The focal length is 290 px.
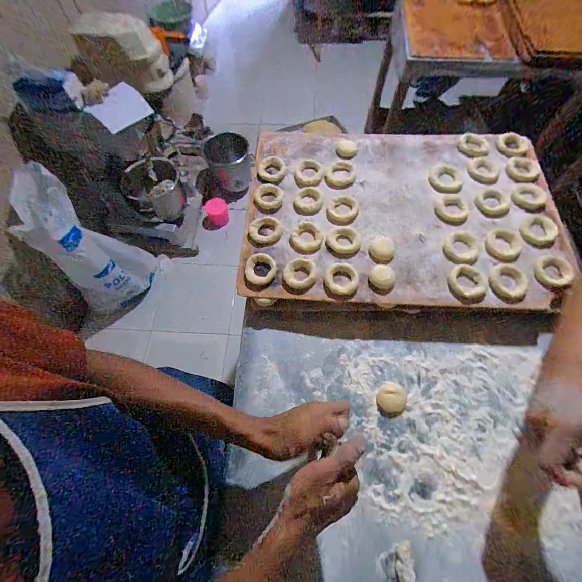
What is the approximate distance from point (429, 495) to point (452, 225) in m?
0.467

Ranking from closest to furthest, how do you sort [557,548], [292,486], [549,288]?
[292,486], [557,548], [549,288]

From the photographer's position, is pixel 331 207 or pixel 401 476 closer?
pixel 401 476

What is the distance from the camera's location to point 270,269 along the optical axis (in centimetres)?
53.4

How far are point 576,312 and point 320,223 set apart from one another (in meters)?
0.463

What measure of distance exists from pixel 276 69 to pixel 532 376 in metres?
0.650

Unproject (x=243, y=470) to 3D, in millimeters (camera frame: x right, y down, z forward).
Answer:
(-73, 276, 450)

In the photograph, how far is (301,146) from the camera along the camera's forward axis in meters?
0.695

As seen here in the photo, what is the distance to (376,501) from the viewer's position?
434mm

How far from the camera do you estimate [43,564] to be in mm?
161

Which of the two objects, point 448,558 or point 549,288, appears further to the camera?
point 549,288

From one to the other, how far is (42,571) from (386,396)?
0.437 m

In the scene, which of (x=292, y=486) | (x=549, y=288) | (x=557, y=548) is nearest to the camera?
(x=292, y=486)

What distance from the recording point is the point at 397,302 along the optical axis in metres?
0.517

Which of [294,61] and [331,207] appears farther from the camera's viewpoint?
[331,207]

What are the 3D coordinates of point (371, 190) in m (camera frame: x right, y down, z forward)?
(0.171, -0.212, 0.618)

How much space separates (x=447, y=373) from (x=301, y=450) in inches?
12.10

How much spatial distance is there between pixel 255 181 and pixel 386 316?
39.7 cm

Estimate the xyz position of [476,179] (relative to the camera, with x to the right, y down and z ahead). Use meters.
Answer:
(0.390, -0.234, 0.614)

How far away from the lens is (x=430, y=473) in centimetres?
44.5

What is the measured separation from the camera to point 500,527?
0.419 m

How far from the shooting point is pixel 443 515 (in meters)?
0.425

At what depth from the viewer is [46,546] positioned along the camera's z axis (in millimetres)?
165
